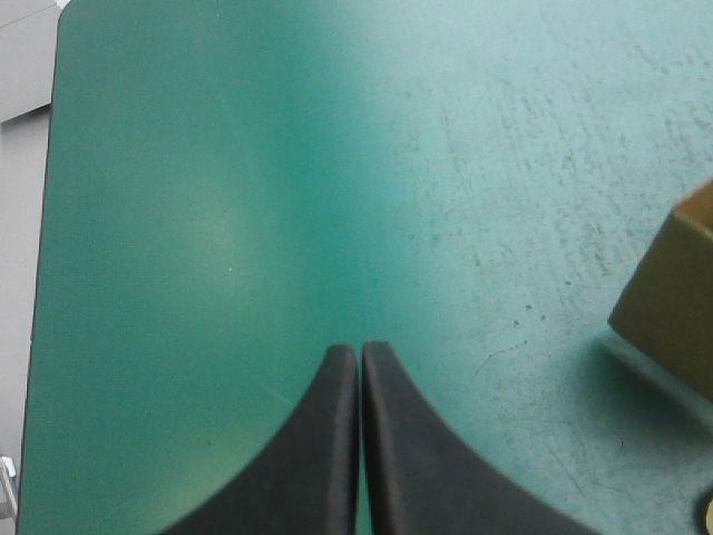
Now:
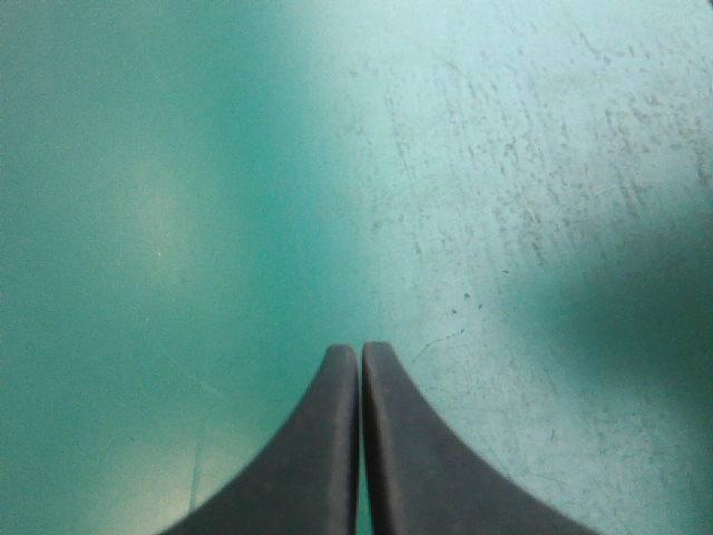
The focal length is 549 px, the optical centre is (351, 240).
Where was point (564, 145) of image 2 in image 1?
[623, 156]
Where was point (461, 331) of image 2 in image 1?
[524, 342]
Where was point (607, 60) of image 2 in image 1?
[665, 70]
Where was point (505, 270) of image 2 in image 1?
[567, 281]
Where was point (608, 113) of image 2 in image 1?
[668, 122]
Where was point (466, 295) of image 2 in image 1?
[528, 307]
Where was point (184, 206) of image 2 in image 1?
[251, 225]
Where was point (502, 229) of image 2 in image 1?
[563, 240]
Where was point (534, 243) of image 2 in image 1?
[596, 254]
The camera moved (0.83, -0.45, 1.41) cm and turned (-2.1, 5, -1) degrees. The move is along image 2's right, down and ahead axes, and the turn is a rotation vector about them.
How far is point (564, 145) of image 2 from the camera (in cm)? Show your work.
Same point in image 1: (623, 156)
Lens distortion: small
With the camera's turn undone = (623, 156) rotated by (2.1, -5, 1) degrees = (569, 143)
Parallax in x = 569 - 564 = 5 px, too small to triangulate
Depth by eye: about 38.1 cm
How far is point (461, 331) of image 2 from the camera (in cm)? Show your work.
Same point in image 1: (524, 342)
Lens distortion: small
With the camera's turn undone = (524, 342) rotated by (2.1, -5, 1) degrees = (470, 322)
Parallax in x = 470 - 461 = 9 px, too small to triangulate
Depth by eye: about 34.4 cm
